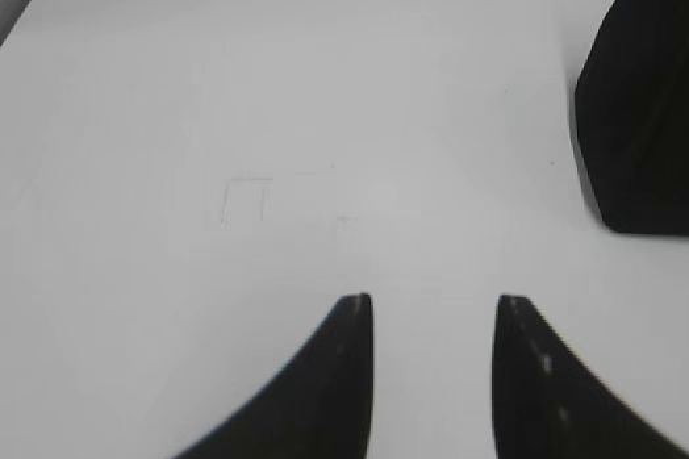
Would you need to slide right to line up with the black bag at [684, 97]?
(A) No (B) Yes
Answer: B
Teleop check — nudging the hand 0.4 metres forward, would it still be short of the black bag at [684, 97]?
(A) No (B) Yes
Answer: A
